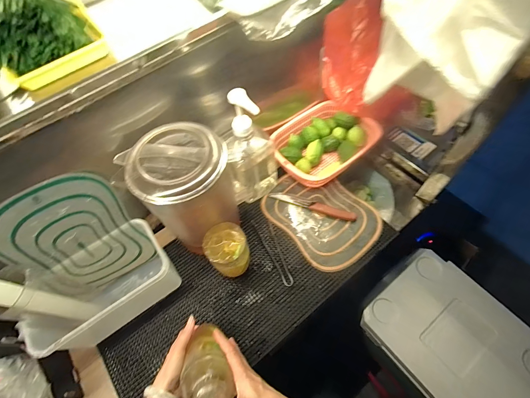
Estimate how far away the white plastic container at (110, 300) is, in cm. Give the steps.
Opposite edges: (27, 351), (163, 249)
Real size ~ 34.9 cm
Apparent size = sqrt((163 - 27)**2 + (351 - 249)**2) = 170 px
Focal length ~ 280 px
Distance = focal length * real size / apparent size = 280 * 34.9 / 170 = 57.5 cm
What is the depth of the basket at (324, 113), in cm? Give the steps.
Opposite edges: (294, 179), (373, 119)
Real size ~ 27.5 cm
Apparent size = sqrt((373 - 294)**2 + (179 - 119)**2) = 99 px
Distance = focal length * real size / apparent size = 280 * 27.5 / 99 = 77.8 cm
